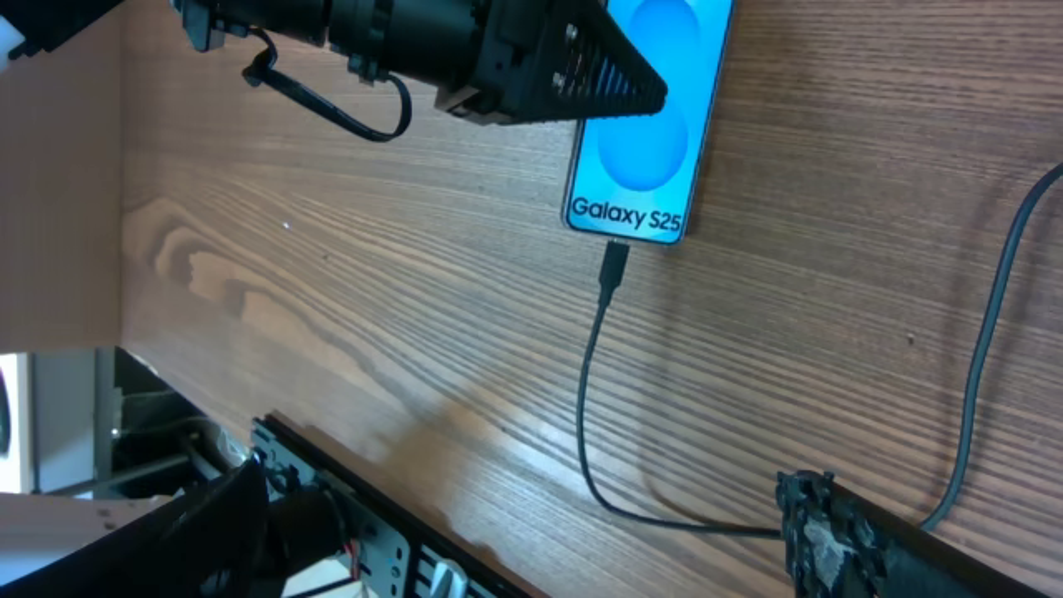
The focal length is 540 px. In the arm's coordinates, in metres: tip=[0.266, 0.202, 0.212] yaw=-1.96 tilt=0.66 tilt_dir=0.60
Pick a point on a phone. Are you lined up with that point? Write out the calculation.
Phone: pixel (636, 155)
Going straight down, the gripper lands at: (762, 335)
Gap right in the picture ≈ -0.062 m
Gap up in the picture ≈ 0.094 m
Picture right, in the arm's axes = (cos(yaw), sin(yaw)) = (cos(-1.96), sin(-1.96)) = (-0.379, -0.925)
Picture up, in the arm's axes = (-sin(yaw), cos(yaw)) = (0.925, -0.379)
Move = gap right * picture right + gap up * picture up = -0.062 * (-0.379, -0.925) + 0.094 * (0.925, -0.379) = (0.110, 0.022) m
New position = tip + move = (0.266, 0.202) + (0.110, 0.022) = (0.376, 0.224) m
Distance to move = sqrt(0.110^2 + 0.022^2) = 0.112 m
Lined up (within 0.02 m)? 0.112 >= 0.02, so no
